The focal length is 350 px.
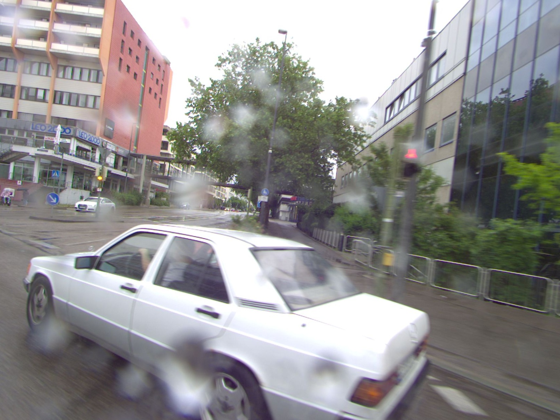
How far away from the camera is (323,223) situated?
2796cm

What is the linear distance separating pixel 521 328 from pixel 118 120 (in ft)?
197

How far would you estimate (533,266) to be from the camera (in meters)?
8.77

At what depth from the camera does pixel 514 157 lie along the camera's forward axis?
848 cm

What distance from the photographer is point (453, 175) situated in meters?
20.3

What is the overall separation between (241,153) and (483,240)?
696 inches

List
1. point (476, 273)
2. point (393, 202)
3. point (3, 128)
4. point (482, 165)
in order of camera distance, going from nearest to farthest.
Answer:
point (393, 202), point (476, 273), point (482, 165), point (3, 128)

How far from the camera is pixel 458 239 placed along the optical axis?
34.8 ft

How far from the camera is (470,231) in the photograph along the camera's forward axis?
410 inches

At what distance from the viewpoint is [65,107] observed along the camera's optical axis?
51108mm

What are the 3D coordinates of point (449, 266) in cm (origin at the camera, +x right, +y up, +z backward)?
(522, -168, -1059)

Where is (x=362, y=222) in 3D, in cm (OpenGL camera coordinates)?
(461, -68, -1921)

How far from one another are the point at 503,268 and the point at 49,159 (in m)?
46.3

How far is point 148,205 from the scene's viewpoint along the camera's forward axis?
61.6 m

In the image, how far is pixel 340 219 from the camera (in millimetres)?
20673

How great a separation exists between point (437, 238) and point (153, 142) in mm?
69160

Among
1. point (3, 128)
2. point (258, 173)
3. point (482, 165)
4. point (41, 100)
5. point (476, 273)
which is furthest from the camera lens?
point (41, 100)

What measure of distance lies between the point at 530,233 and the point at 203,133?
22433 mm

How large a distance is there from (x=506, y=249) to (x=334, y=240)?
12.4 meters

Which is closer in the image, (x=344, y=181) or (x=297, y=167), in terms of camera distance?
(x=297, y=167)

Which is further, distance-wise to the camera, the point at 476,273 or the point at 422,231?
the point at 422,231

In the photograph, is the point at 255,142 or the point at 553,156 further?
the point at 255,142

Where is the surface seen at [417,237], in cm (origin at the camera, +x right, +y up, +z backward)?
(444, -85, -1116)
